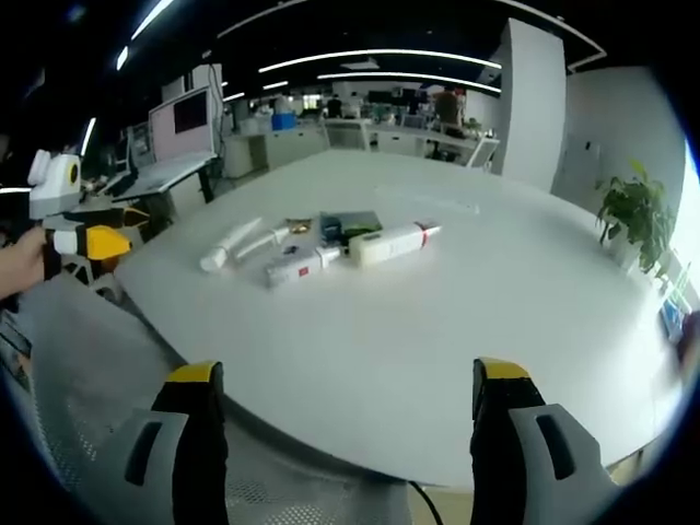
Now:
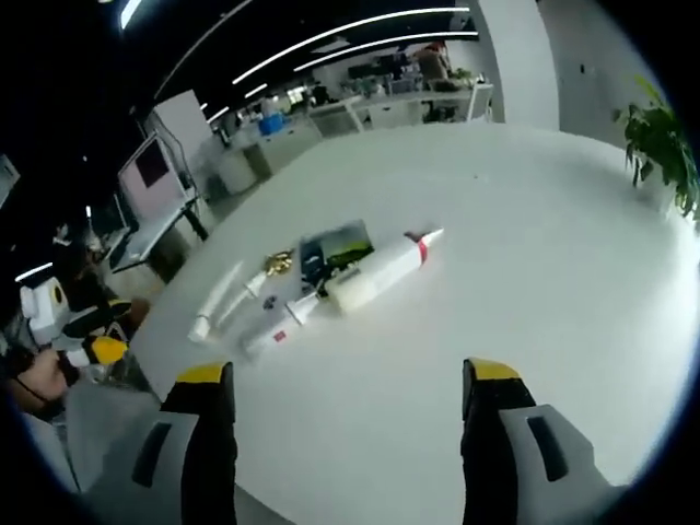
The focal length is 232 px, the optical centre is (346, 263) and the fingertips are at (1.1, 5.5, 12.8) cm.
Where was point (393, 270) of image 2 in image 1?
[402, 243]
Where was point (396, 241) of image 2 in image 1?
[407, 225]
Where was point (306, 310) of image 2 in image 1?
[330, 256]
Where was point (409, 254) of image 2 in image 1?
[417, 234]
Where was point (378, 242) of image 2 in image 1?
[389, 226]
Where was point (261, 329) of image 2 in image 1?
[289, 262]
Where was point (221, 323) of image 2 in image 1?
[241, 256]
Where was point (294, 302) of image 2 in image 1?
[321, 248]
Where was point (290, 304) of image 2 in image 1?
[318, 248]
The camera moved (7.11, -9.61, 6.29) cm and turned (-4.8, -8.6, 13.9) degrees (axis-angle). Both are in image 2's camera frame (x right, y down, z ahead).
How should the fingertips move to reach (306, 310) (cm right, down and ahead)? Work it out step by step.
Same point in image 1: (330, 256)
Lens distortion: small
Corrected for the turn = (330, 256) rotated by (4.8, 8.6, -13.9) degrees = (361, 236)
Disparity in y = 236 - 310 = -74 px
Pixels from centre = 236 - 263 = -27 px
Depth = (focal length * move down - pixels from centre * move ahead) / disparity = (232 * (-9.61) - (-27) * 6.29) / (-74) = (-2229.52 - (-169.83)) / (-74) = -2059.69 / (-74) = 27.8 cm
Right of the camera ≈ -4.9 cm
Down from the camera ≈ 5.8 cm
Offset = (right, down, depth) - fingertips = (-4.9, 5.8, 27.8) - (1.1, 5.5, 12.8) = (-6.0, 0.3, 15.0) cm
Is that point where the fingertips would close? no
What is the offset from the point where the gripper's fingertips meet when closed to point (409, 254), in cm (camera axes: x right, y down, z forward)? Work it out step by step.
Same point in image 1: (417, 234)
Lens distortion: small
Corrected for the turn = (417, 234) rotated by (4.8, 8.6, -13.9) degrees = (446, 190)
Disparity in y = 190 - 254 = -64 px
Pixels from centre = 190 - 263 = -73 px
Depth = (focal length * move down - pixels from centre * move ahead) / disparity = (232 * (-9.61) - (-73) * 6.29) / (-64) = (-2229.52 - (-459.17)) / (-64) = -1770.35 / (-64) = 27.7 cm
Right of the camera ≈ 7.7 cm
Down from the camera ≈ -1.1 cm
Offset = (right, down, depth) - fingertips = (7.7, -1.1, 27.7) - (1.1, 5.5, 12.8) = (6.6, -6.6, 14.9) cm
Is that point where the fingertips would close? no
